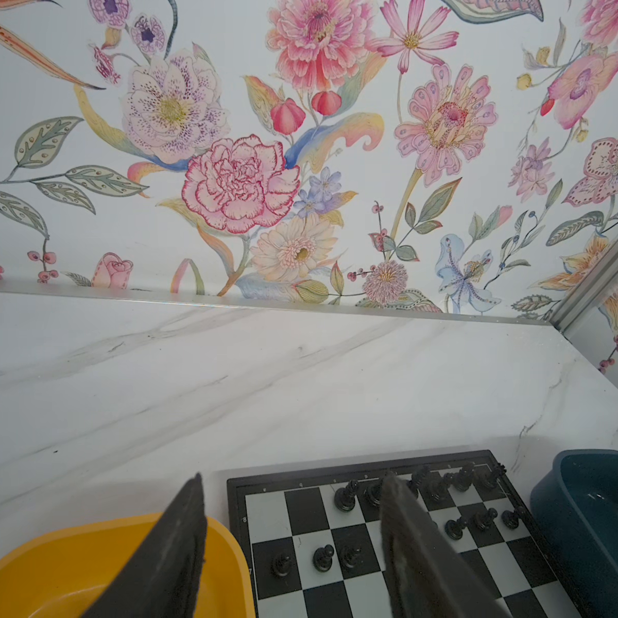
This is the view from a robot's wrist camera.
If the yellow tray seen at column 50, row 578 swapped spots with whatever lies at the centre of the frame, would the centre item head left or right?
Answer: left
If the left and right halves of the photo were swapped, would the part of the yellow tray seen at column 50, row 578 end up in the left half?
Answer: no
